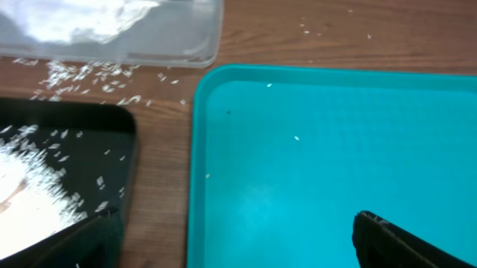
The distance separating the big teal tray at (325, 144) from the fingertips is 19.9 cm.
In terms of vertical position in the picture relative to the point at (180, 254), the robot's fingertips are further up.
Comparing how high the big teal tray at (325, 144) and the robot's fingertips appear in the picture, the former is higher.
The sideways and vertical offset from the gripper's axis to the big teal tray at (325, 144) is 9.5 cm right and 5.5 cm down.
